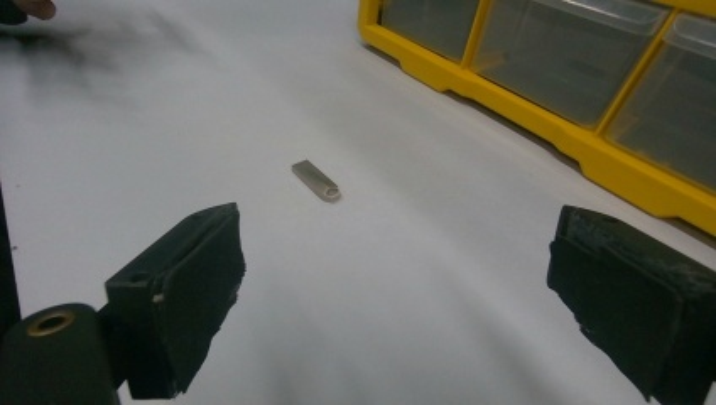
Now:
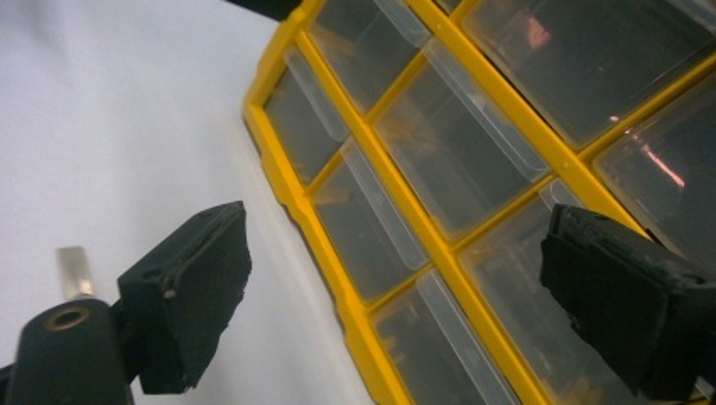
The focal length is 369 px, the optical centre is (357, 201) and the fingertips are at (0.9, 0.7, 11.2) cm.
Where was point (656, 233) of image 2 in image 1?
out of view
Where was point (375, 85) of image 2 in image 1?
out of view
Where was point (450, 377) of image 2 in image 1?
out of view
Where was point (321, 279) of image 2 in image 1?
[522, 135]
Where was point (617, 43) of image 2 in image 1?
out of view
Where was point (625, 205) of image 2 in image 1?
out of view
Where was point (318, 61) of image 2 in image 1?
out of view
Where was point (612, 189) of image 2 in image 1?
out of view
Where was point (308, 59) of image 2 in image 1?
out of view
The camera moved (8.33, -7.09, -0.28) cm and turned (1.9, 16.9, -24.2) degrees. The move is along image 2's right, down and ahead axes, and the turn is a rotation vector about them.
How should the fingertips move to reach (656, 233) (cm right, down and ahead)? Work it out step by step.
In image 1: out of view, so can't triangulate
Depth: about 17.7 cm
Right of the camera: about 14.5 cm
Down from the camera: about 1.5 cm
Offset = (right, down, depth) - fingertips = (14.5, 1.5, 17.7) - (0.9, 0.7, 11.2) = (13.6, 0.8, 6.5) cm
Is that point where the fingertips would close? no
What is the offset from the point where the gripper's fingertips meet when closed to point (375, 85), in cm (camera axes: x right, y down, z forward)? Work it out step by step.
In image 1: out of view, so can't triangulate
Depth: about 28.4 cm
Right of the camera = (x - centre x) * depth / focal length = (375 - 357) * 28.4 / 369 = 1.4 cm
Down from the camera = (y - centre y) * depth / focal length = (85 - 201) * 28.4 / 369 = -8.9 cm
Offset = (right, down, depth) - fingertips = (1.4, -8.9, 28.4) - (0.9, 0.7, 11.2) = (0.5, -9.6, 17.2) cm
Is that point where the fingertips would close? no
